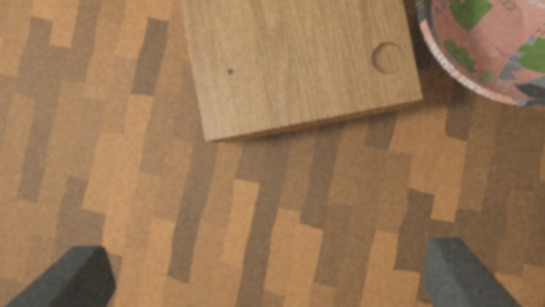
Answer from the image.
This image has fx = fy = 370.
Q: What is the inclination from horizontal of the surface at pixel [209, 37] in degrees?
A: 0
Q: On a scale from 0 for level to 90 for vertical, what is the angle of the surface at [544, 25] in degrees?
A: 47
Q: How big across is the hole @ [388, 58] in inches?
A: 1
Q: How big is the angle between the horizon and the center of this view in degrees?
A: 82
